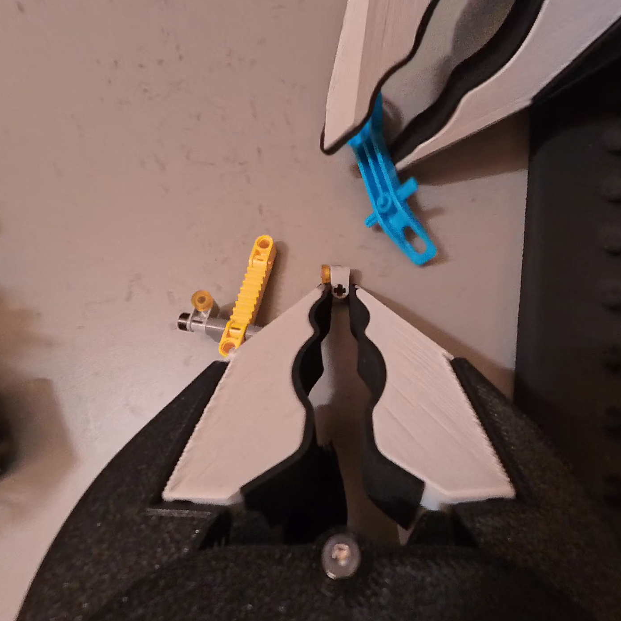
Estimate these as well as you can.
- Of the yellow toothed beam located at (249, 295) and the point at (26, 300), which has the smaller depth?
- the yellow toothed beam located at (249, 295)
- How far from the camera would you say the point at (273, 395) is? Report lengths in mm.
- 85 mm
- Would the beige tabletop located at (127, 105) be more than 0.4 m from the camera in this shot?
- no
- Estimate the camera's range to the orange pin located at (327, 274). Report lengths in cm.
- 15.2 cm
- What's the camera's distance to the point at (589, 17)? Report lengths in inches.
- 3.9 in
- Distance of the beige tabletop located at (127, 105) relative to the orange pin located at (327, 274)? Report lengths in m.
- 0.144 m
